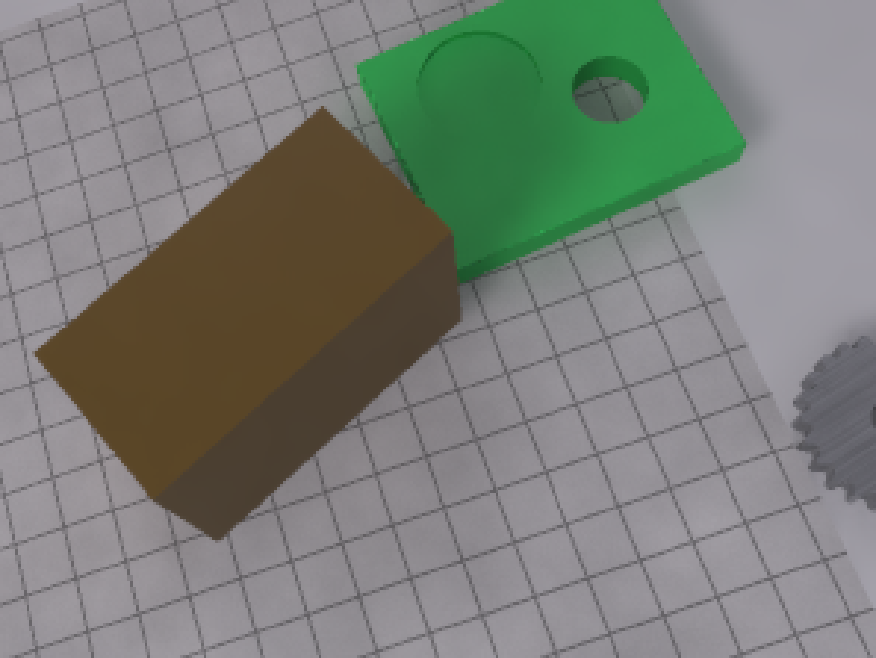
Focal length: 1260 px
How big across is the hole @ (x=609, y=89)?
3 cm.

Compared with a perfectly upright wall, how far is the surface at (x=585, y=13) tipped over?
90°.

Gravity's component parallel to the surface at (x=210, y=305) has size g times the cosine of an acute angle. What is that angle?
90°.

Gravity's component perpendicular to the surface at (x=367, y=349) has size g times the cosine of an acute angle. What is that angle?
90°.

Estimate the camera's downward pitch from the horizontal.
73°.

